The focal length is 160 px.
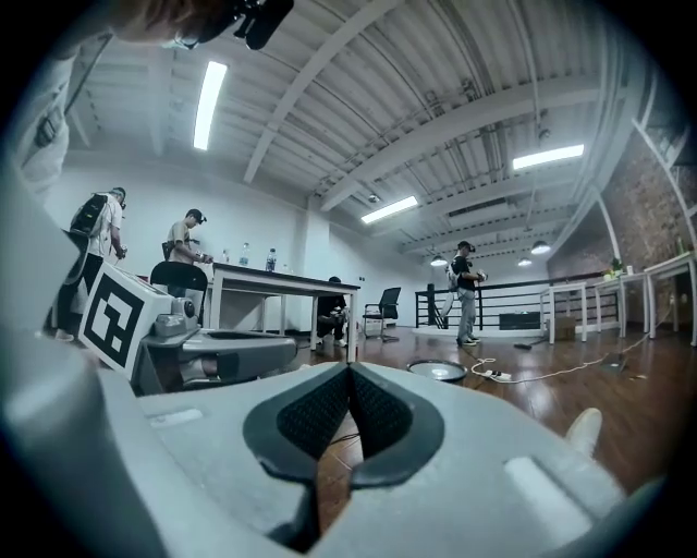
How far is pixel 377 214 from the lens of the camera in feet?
10.099

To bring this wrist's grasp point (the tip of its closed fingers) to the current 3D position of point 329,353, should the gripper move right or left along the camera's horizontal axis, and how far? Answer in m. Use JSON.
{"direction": "left", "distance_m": 0.248}

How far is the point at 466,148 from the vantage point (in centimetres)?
189.3

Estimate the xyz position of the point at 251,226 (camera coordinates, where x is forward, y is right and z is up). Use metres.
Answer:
(2.567, -1.769, 0.951)

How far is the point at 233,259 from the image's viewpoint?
2.364 metres

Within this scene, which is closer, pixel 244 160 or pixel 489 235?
pixel 244 160

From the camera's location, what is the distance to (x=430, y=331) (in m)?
3.372

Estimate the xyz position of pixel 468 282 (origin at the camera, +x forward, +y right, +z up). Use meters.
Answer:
(2.089, 1.700, -0.041)

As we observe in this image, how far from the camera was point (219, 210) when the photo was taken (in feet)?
7.149

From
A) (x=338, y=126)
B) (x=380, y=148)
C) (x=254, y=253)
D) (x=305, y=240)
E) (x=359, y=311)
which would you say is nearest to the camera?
(x=338, y=126)

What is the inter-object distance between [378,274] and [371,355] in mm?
3289

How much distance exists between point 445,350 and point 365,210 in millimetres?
3437

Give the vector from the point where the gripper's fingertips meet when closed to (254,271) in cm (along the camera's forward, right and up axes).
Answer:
(83.1, -59.7, 10.3)

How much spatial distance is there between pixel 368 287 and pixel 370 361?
2994mm

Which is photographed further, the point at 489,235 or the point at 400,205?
the point at 489,235

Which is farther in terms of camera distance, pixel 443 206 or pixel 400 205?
pixel 443 206

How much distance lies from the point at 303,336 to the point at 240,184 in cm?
296.5

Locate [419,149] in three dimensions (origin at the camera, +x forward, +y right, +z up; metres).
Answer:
(1.805, 0.934, 1.776)

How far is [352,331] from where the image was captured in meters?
1.475

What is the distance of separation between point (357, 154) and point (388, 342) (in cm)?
309.6

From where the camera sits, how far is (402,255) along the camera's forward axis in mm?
5883

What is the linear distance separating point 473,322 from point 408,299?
3.827 meters

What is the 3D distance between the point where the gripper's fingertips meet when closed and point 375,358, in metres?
1.793

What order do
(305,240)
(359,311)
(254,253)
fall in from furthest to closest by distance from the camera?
(359,311) > (305,240) > (254,253)

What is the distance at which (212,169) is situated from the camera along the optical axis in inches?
79.63

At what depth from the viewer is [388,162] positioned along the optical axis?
210.6 cm

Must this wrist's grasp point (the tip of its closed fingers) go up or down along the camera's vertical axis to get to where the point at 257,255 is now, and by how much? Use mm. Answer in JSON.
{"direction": "up", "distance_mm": 481}
